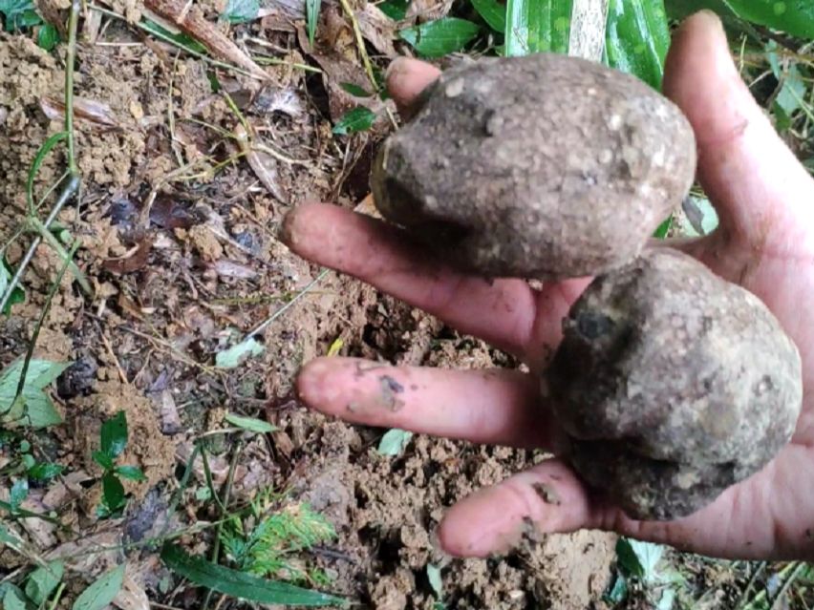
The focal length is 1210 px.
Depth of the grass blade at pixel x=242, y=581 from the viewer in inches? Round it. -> 20 inches
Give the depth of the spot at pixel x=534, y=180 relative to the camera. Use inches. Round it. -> 17 inches
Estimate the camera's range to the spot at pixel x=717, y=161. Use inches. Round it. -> 19 inches
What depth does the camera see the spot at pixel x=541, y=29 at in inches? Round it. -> 22 inches
